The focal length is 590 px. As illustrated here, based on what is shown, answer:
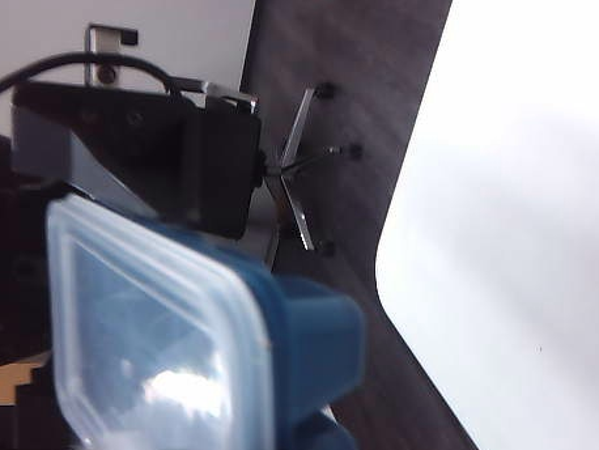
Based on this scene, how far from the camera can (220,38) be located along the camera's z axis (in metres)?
3.118

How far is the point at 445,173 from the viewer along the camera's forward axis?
45.5 cm

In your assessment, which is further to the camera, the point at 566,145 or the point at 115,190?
the point at 566,145

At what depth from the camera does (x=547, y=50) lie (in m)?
0.364

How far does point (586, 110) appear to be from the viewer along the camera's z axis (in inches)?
13.11

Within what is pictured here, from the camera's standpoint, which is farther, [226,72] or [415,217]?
[226,72]

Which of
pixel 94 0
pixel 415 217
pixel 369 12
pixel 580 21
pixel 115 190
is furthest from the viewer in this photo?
pixel 94 0

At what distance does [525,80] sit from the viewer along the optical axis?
1.247ft

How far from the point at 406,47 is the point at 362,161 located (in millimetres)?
383

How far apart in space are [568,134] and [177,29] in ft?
9.673

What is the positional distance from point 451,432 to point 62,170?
4.557ft

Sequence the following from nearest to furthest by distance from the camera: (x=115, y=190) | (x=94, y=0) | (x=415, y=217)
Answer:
1. (x=115, y=190)
2. (x=415, y=217)
3. (x=94, y=0)

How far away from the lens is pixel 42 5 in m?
2.805

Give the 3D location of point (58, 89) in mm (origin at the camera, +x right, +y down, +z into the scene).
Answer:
(-81, -45, 201)

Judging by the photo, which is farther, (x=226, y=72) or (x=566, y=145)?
(x=226, y=72)

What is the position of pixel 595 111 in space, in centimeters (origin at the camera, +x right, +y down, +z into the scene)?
(16.2, -6.2, 32.7)

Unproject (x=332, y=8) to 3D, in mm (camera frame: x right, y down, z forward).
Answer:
(126, -821, 2264)

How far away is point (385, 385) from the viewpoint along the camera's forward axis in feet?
5.583

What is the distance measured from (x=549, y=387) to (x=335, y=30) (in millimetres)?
2064

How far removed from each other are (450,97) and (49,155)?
0.336m

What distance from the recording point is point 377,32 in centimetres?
192.0

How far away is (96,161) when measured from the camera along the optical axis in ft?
0.608

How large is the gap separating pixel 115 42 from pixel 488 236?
0.277m
